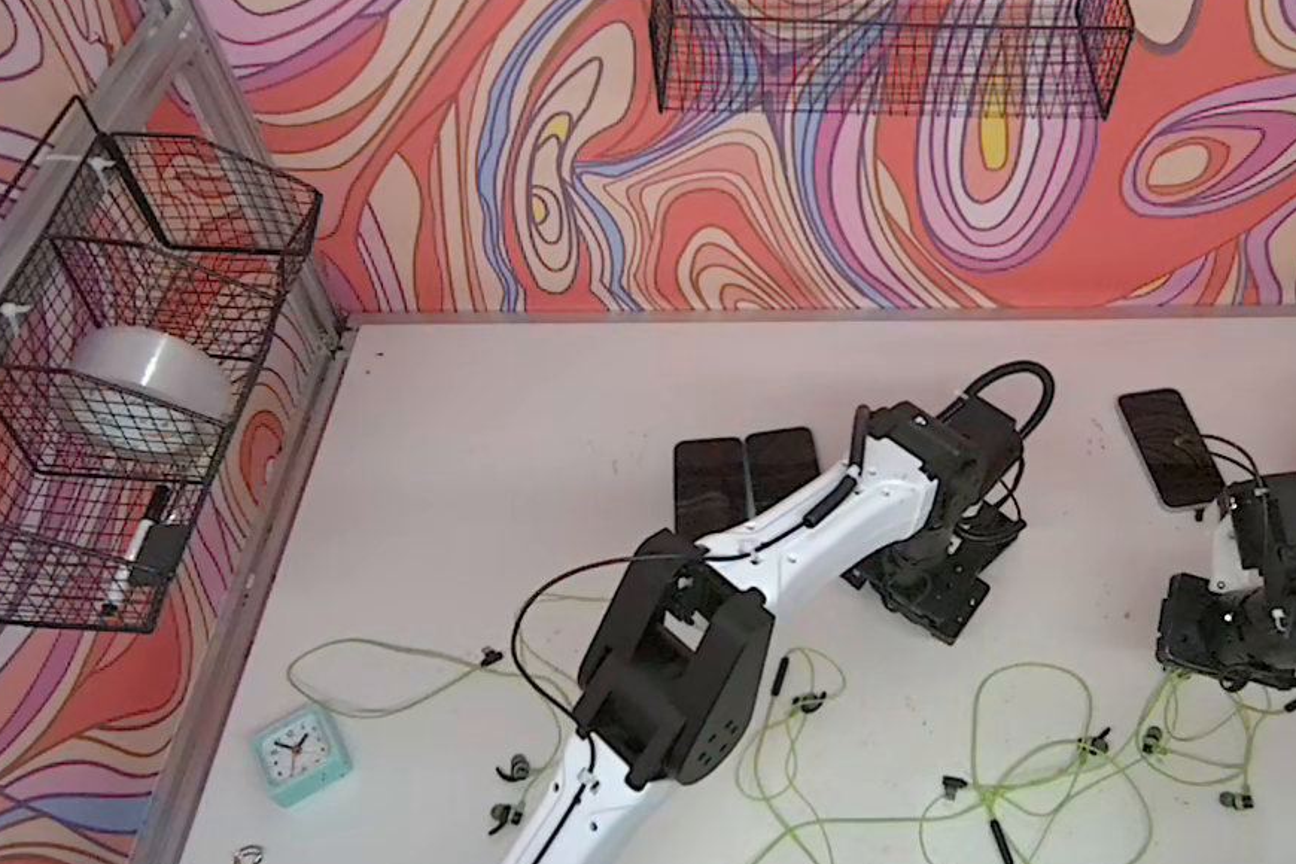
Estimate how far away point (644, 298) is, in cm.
124.7
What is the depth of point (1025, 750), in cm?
91.3
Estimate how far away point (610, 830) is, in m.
0.635
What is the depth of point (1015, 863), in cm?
85.2
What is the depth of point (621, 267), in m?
1.210
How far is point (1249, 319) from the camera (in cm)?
126.1
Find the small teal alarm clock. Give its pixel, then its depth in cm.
(306, 750), 89.3 cm
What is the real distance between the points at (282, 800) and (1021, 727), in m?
0.607
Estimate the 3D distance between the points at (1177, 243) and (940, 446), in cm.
59.0
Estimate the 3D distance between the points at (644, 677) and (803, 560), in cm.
11.5
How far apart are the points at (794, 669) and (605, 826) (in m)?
0.342
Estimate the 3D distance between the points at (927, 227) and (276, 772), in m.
0.808
